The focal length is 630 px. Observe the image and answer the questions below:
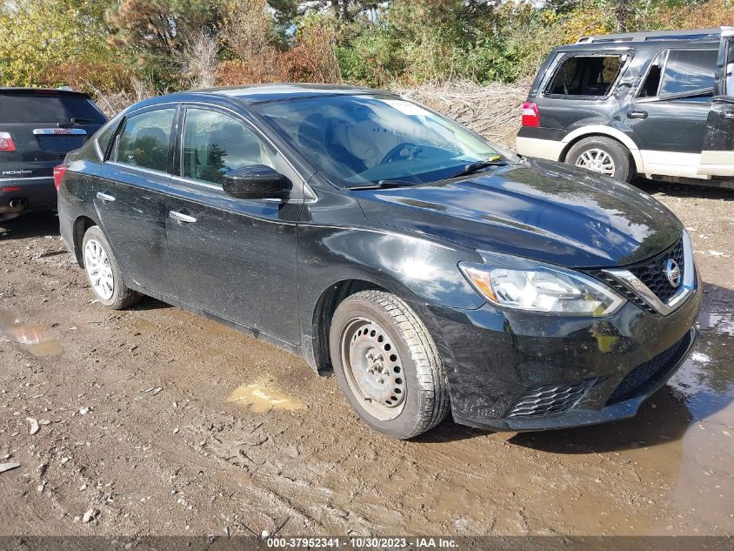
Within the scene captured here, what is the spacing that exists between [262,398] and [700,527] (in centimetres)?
230

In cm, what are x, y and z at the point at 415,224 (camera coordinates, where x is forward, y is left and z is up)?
(288, -22, 24)

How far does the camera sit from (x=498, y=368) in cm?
266

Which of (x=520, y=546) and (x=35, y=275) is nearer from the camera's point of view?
(x=520, y=546)

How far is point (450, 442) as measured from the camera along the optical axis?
10.4 feet

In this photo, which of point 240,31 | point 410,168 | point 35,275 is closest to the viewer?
point 410,168

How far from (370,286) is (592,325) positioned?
1052mm

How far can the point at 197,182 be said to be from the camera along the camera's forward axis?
12.8 feet

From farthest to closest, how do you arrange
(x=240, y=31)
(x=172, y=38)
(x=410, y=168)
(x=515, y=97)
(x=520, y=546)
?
(x=172, y=38), (x=240, y=31), (x=515, y=97), (x=410, y=168), (x=520, y=546)

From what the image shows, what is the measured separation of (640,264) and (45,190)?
680 cm

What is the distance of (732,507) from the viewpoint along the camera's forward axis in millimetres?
2575

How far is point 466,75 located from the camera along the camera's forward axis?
56.5 ft

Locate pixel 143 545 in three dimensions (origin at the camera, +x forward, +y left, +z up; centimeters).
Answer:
(254, 91, -110)

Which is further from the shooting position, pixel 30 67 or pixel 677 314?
pixel 30 67

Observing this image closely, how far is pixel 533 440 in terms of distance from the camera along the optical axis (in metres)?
3.12

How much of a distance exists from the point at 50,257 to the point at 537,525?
6155 millimetres

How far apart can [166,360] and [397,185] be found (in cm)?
208

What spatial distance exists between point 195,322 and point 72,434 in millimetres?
1598

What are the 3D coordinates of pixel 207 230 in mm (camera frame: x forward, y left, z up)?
(3788, 966, 274)

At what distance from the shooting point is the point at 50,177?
7.37 m

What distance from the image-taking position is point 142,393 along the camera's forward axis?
3.82 metres

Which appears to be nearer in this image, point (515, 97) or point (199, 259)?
point (199, 259)

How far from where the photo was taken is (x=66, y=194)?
5256mm
